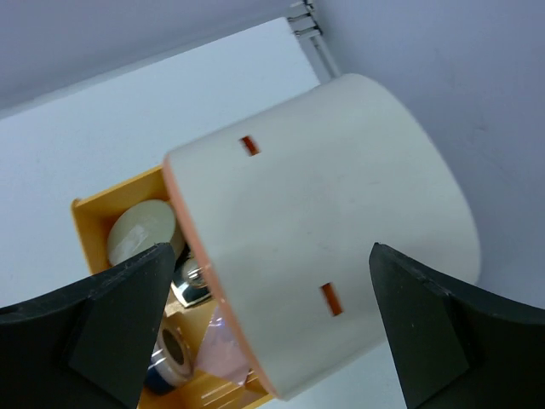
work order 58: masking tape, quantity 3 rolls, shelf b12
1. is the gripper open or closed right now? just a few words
it's open
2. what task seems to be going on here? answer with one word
unclear
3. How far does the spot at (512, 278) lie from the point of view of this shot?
37.9 centimeters
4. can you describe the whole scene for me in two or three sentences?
a big curved white piece with an orange edge and small orange-red marks sits over a yellow container on a white surface. some round items and a pale pinkish piece are visible inside the container. two dark gripper fingers come in from the bottom corners, and there's a plain grayish background.
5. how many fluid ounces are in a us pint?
there are 16 us fluid ounces in a us pint.
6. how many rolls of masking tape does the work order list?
it lists 3 rolls of masking tape.
